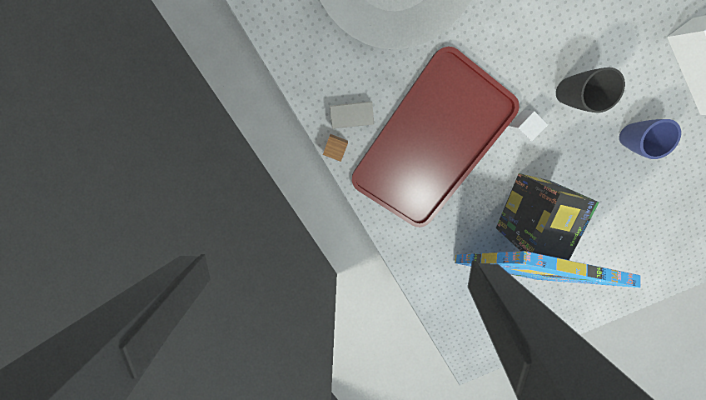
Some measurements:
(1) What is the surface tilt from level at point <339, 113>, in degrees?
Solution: 0
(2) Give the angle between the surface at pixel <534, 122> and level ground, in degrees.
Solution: 0
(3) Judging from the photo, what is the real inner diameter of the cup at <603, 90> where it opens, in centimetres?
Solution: 4.7
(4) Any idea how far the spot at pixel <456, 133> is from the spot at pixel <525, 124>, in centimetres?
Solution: 8.8
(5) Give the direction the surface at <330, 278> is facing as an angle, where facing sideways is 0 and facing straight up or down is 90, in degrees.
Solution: 0
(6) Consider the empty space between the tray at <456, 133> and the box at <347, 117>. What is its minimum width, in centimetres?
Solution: 1.6
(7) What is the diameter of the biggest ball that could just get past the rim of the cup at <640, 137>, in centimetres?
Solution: 4.5
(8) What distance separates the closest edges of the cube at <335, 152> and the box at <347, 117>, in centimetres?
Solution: 1.0
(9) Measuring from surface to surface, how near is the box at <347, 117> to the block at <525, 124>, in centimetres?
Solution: 19.3
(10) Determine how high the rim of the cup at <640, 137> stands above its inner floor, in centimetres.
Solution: 4.2
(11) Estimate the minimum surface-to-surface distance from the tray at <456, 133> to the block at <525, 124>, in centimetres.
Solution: 0.5
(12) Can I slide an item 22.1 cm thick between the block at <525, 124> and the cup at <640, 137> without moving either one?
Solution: No.
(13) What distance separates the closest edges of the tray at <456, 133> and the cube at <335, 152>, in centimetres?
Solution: 2.6
